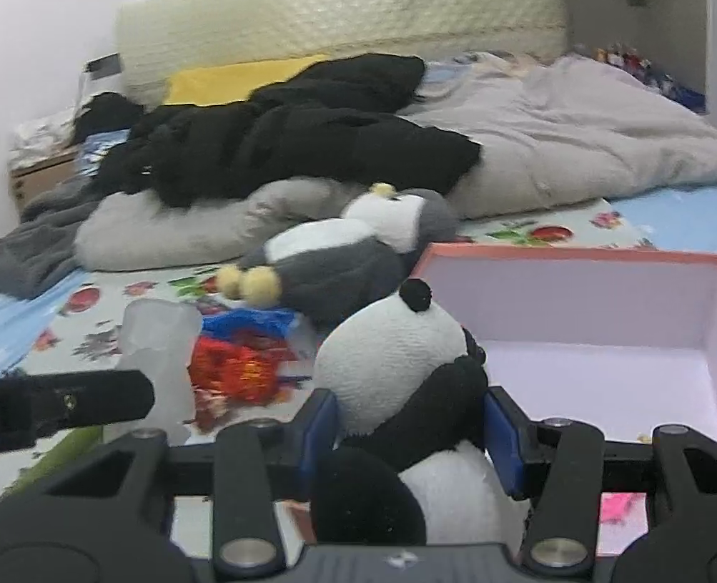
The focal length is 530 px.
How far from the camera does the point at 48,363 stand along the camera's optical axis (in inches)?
25.93

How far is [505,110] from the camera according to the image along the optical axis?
3.443 ft

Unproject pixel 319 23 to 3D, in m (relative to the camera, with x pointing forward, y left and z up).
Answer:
(1.877, 0.170, 1.035)

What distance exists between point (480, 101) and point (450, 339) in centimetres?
111.1

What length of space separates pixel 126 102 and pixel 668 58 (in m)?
2.23

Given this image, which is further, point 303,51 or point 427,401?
point 303,51

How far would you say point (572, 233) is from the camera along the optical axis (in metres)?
0.77

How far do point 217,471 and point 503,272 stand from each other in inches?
19.13

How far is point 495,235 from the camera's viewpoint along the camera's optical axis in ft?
2.62

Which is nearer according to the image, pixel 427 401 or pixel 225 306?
pixel 427 401

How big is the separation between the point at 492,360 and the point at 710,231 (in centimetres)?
46.3

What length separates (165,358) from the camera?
0.20 meters

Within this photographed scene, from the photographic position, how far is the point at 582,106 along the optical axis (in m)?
1.09

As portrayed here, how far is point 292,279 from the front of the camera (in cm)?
58.2

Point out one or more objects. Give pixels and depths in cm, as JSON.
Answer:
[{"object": "panda plush", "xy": [397, 373], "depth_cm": 14.3}]

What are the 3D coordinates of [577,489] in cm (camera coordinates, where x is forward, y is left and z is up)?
(7.0, -3.2, -3.0)

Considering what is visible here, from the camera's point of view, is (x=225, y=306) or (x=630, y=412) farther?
(x=225, y=306)

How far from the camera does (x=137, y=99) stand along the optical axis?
198.1cm
